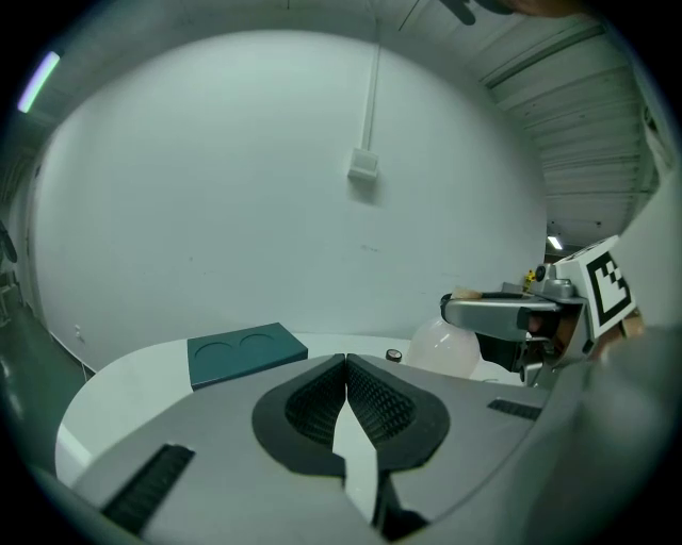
Given the spot at pixel (368, 146) and the spot at pixel (422, 286), the farther one from the lens is the spot at pixel (422, 286).
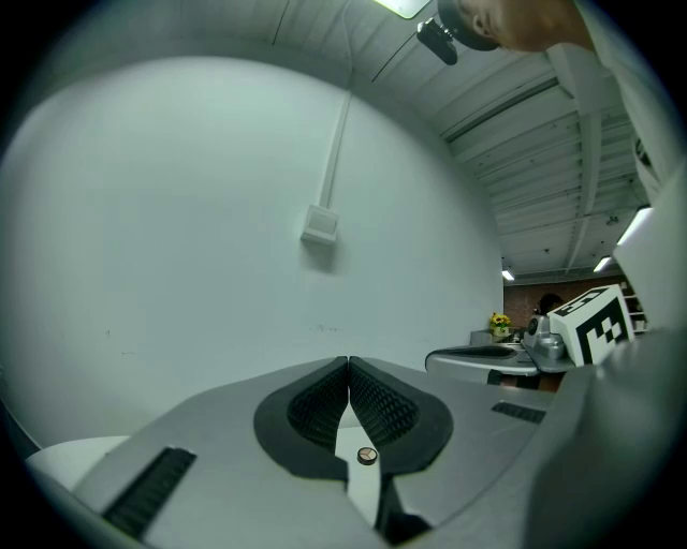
Given the spot at pixel (359, 298) and the spot at pixel (405, 300), the farther one from the lens is the spot at pixel (405, 300).
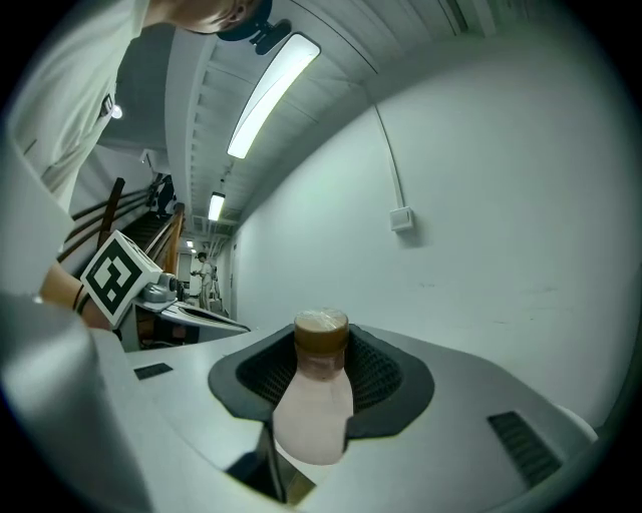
Given the spot at pixel (356, 186) and the spot at pixel (202, 152), the farther one from the lens is the spot at pixel (202, 152).
